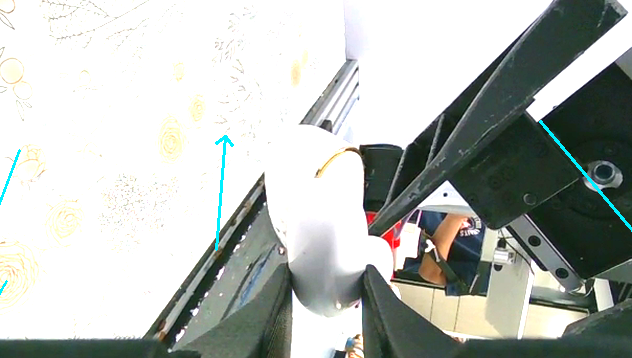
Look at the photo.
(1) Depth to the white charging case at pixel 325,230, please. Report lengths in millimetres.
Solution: 118 millimeters
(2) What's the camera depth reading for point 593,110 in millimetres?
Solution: 184 millimeters
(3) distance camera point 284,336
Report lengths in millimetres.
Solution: 108 millimeters
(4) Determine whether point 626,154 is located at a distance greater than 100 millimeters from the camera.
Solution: yes
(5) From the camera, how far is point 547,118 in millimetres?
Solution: 195 millimeters
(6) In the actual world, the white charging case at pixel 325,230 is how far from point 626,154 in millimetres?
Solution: 145 millimeters
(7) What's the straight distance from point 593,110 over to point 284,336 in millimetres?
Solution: 160 millimeters
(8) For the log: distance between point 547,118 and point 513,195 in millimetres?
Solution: 37 millimeters
